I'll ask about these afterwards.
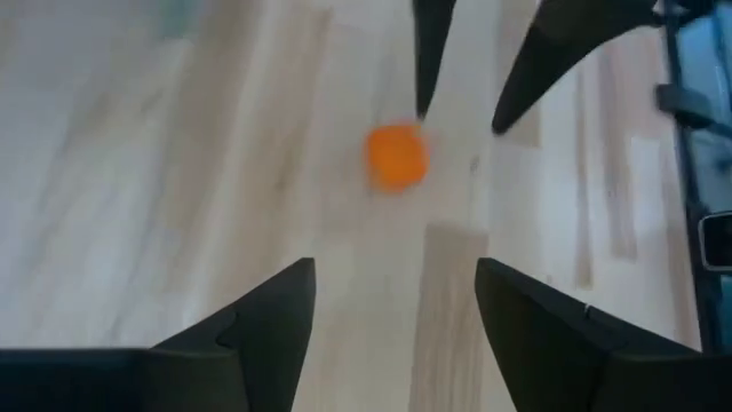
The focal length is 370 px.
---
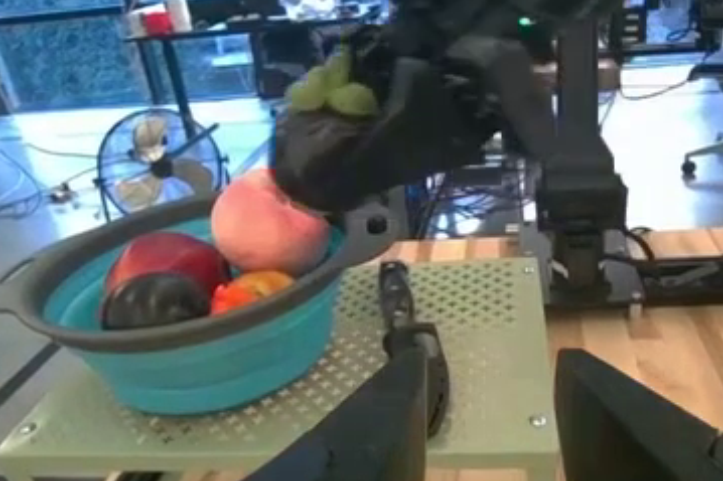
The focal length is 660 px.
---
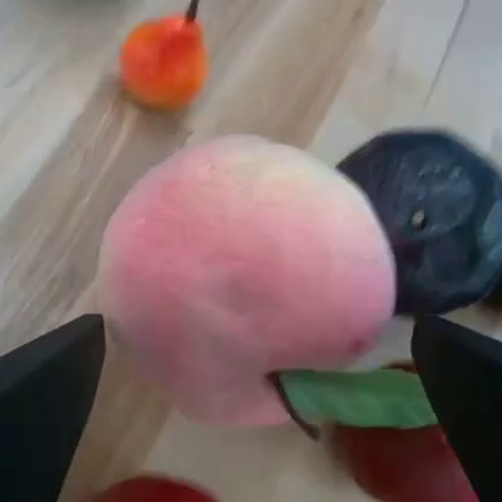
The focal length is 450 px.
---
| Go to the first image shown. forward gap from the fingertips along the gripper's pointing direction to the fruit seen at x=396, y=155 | 134 mm |
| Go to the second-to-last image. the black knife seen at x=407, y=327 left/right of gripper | left |
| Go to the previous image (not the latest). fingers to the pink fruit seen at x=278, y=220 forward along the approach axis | 283 mm |
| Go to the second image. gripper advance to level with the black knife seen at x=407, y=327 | 279 mm |
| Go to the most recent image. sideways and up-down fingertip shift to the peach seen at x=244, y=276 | 6 mm to the left / 20 mm up |
